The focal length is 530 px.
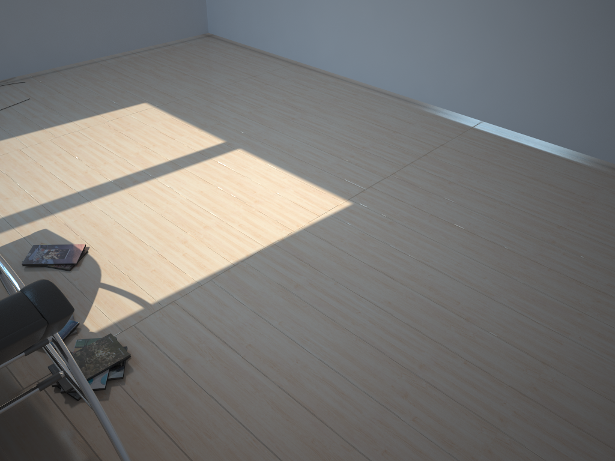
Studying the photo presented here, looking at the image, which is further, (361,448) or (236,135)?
(236,135)

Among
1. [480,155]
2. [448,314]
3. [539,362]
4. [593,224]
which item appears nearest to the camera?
[539,362]

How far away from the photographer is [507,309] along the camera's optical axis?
9.54 ft

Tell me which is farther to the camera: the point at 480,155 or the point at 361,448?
the point at 480,155

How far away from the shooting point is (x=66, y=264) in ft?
10.2

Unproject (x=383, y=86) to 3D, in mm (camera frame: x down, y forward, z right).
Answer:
(-1494, 5509, 786)

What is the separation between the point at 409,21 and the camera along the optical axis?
16.4ft

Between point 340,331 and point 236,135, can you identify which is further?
point 236,135

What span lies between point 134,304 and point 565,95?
366 cm

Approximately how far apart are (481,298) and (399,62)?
3070 millimetres

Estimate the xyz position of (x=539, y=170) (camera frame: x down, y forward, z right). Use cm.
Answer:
(-47, 423, 184)

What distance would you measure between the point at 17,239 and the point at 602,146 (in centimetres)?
434

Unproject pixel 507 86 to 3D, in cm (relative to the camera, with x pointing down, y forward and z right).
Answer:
(-124, 461, 173)

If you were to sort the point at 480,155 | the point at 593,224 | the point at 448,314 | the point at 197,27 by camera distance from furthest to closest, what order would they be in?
the point at 197,27 > the point at 480,155 > the point at 593,224 > the point at 448,314

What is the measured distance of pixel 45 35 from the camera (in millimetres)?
5630

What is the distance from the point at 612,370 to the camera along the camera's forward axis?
2.58m

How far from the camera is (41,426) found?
2.25 meters

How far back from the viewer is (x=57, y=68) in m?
5.86

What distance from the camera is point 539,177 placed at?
4131mm

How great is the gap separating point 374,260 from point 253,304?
810 millimetres

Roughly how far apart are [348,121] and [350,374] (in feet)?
9.69

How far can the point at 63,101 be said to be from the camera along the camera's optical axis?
517 cm

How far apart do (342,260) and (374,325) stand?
56 centimetres
